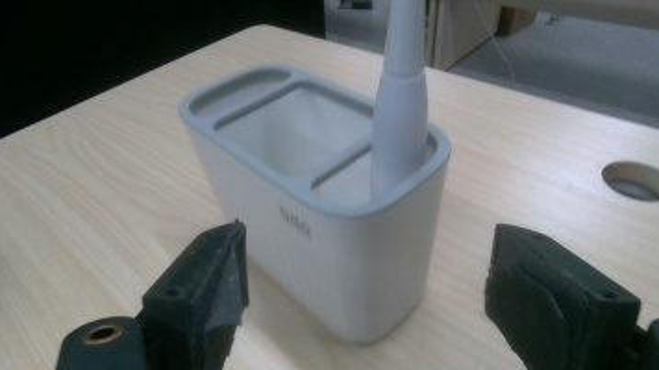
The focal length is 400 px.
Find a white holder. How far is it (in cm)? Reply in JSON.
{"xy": [317, 211], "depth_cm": 16.0}
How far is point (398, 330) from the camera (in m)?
0.242
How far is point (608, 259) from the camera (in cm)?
26.3
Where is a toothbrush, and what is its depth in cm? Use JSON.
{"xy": [400, 102], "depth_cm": 15.7}
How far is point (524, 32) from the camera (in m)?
1.997
